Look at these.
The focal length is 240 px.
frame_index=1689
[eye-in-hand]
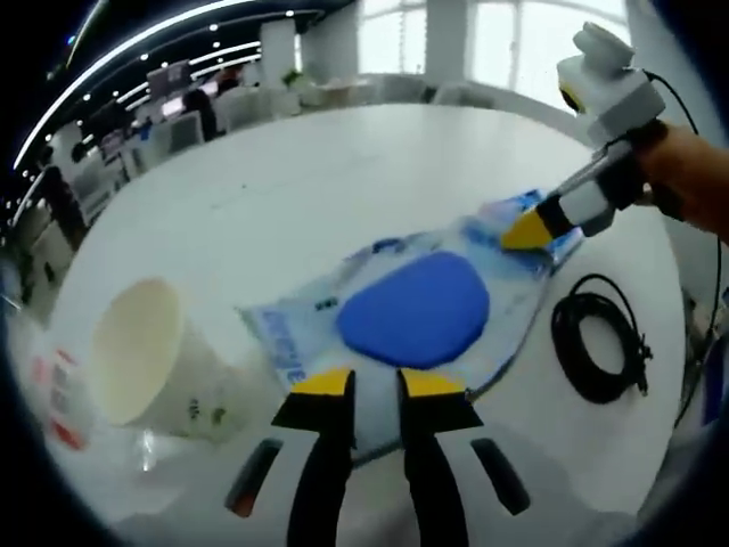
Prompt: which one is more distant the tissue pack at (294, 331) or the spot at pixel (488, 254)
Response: the spot at pixel (488, 254)

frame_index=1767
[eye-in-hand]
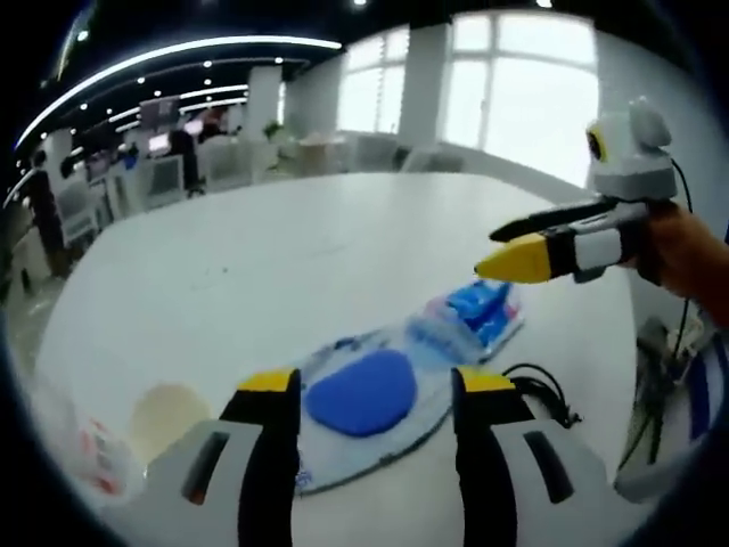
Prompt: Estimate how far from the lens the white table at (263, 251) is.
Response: 40.8 cm

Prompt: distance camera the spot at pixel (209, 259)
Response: 36.7 cm

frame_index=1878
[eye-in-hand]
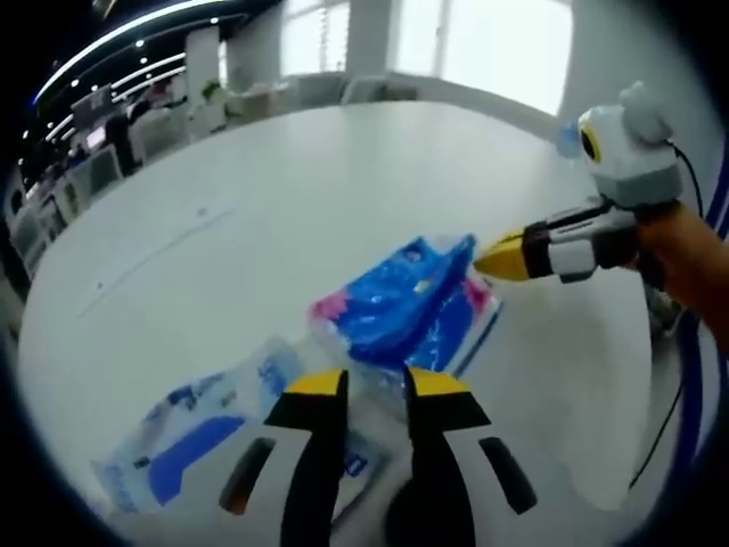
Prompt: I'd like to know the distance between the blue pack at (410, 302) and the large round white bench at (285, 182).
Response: 26.9 cm

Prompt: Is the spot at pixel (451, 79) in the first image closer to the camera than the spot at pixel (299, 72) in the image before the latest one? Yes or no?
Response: yes

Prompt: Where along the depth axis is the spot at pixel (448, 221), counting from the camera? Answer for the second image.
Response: 61.9 cm

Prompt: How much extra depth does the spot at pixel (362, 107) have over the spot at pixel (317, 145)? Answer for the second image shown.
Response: 43.4 cm

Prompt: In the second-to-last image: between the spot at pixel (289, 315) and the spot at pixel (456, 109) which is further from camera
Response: the spot at pixel (456, 109)

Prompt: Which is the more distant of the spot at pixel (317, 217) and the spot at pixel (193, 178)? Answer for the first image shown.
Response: the spot at pixel (193, 178)

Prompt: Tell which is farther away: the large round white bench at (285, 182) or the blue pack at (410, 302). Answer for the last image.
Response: the large round white bench

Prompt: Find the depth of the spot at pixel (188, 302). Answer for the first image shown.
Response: 16.2 cm

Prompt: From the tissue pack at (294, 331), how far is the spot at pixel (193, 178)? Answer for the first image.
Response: 45.8 cm

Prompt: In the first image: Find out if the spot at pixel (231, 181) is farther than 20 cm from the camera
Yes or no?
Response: yes

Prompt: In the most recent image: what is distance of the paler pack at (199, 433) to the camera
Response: 9.5 cm

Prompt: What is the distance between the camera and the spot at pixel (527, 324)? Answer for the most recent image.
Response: 17.7 cm

